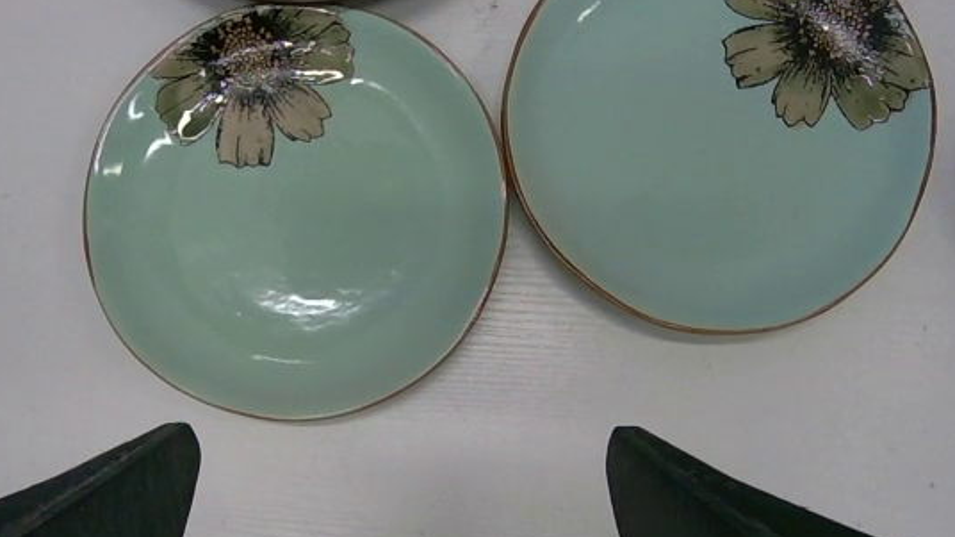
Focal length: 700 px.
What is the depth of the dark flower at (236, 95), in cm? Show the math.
Physical span ≈ 9.9 cm
Edges: (170, 131), (350, 35)
Apparent span = sqrt((350 - 170)^2 + (131 - 35)^2) = 204 px
Distance = focal length * physical span / apparent span = 700 * 9.9 / 204 = 34.0 cm
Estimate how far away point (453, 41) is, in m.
0.343
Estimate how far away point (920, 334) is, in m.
0.327
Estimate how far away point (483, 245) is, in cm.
32.0
